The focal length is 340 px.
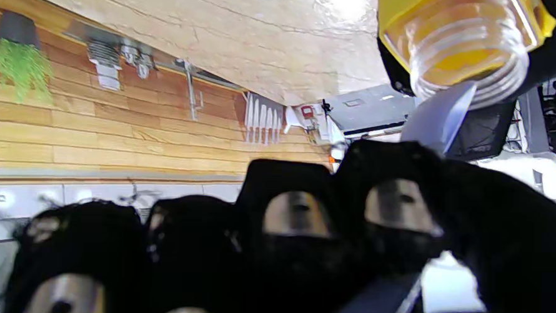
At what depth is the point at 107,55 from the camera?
0.602 metres

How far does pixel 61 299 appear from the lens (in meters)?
0.062

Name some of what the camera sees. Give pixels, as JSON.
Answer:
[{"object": "yellow-labelled jar", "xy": [461, 25]}]

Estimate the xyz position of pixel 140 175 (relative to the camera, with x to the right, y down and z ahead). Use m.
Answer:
(-0.250, 0.034, 0.594)

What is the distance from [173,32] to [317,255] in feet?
1.690

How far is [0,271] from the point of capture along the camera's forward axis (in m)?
0.385

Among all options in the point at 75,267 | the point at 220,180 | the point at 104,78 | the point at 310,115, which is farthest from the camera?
the point at 310,115

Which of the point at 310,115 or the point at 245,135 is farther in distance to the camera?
the point at 310,115

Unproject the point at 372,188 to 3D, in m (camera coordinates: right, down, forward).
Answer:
(0.025, 0.009, 0.096)

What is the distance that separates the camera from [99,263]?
0.227ft

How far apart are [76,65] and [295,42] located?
376mm

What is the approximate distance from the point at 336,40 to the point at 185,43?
26.3 centimetres

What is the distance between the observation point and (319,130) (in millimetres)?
1143

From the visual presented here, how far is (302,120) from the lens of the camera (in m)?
1.090

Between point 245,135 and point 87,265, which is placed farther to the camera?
point 245,135

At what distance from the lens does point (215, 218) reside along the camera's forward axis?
0.289ft

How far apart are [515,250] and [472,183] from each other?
21 millimetres

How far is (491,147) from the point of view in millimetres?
1378
